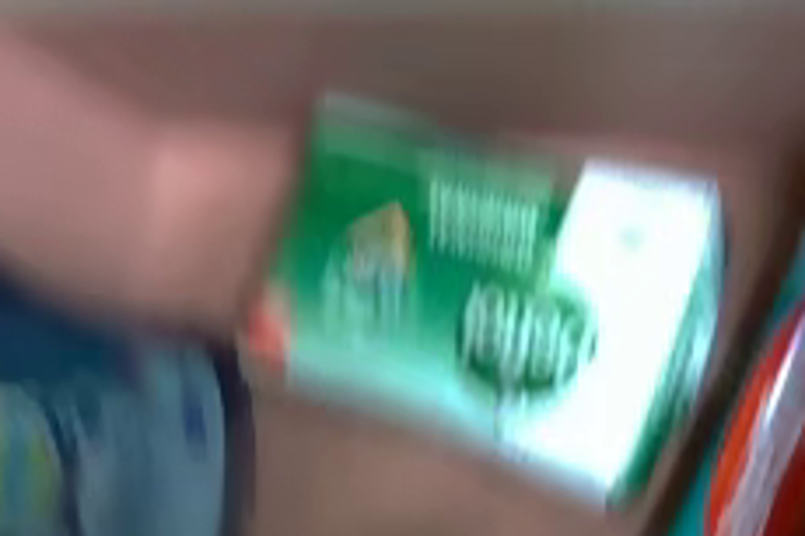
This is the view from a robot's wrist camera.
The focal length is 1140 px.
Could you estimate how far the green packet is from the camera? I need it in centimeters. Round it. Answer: Approximately 22 cm.
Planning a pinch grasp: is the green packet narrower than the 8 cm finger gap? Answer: yep
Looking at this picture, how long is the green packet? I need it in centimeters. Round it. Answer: Approximately 9 cm.
